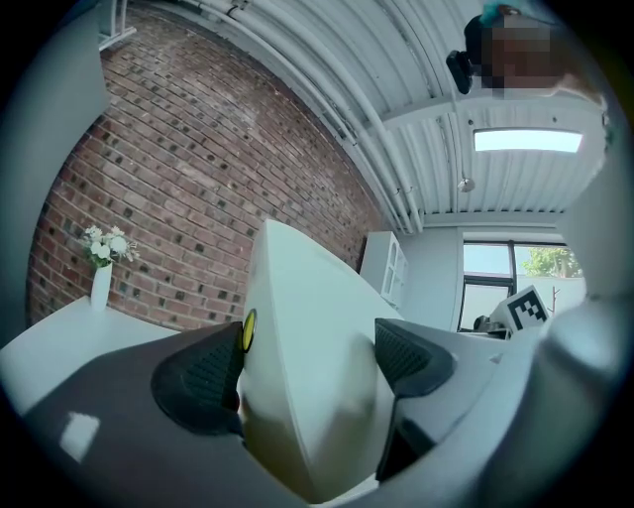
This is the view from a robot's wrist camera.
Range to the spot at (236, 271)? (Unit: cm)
71.5
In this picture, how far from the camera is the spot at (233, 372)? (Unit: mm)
64
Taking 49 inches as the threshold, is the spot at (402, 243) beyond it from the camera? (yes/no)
yes
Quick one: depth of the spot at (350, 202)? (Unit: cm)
141.8
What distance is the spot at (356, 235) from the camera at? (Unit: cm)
149.5
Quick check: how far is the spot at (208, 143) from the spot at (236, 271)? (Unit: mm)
678
